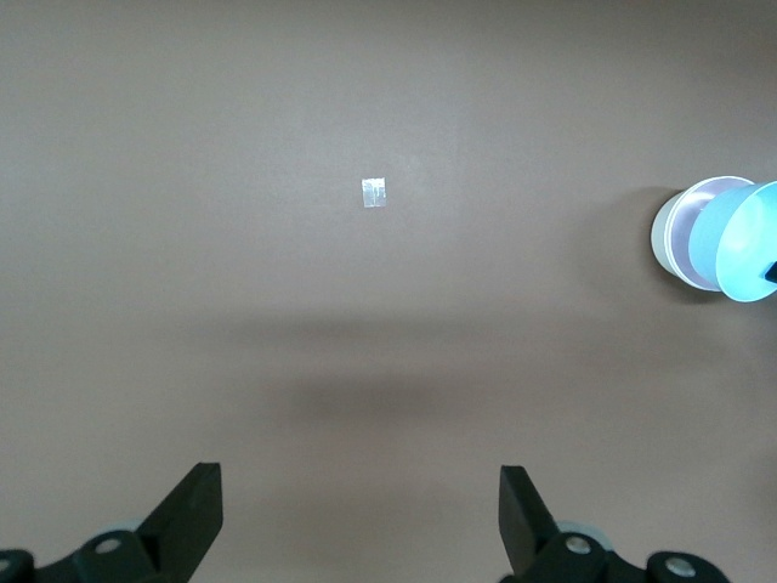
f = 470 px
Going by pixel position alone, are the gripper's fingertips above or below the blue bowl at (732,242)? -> Below
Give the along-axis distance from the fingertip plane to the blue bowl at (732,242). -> 0.273 m
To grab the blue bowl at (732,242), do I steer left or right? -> Right
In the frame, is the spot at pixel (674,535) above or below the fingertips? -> Below
